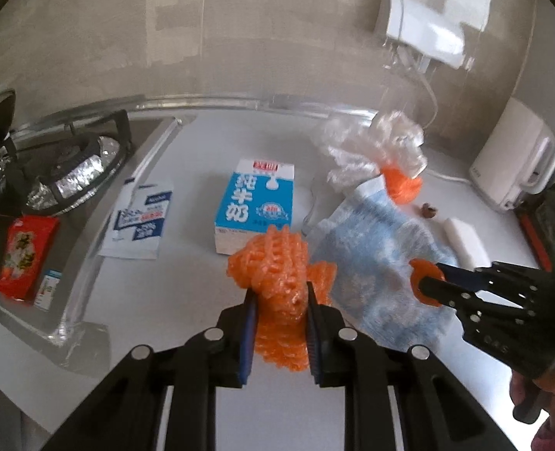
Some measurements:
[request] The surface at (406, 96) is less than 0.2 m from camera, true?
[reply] no
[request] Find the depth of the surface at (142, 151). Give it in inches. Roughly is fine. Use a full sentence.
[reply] Along the camera's viewing axis, the surface at (142, 151) is 12 in out.
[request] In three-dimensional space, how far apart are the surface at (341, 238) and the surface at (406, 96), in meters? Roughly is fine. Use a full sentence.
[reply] As the crow flies, the surface at (341, 238) to the surface at (406, 96) is 0.43 m.
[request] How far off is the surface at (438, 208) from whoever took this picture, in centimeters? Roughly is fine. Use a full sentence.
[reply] The surface at (438, 208) has a depth from the camera of 32 cm.
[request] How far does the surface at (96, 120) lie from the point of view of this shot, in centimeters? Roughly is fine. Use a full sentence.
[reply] The surface at (96, 120) has a depth from the camera of 27 cm.
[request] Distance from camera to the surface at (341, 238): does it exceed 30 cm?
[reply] no
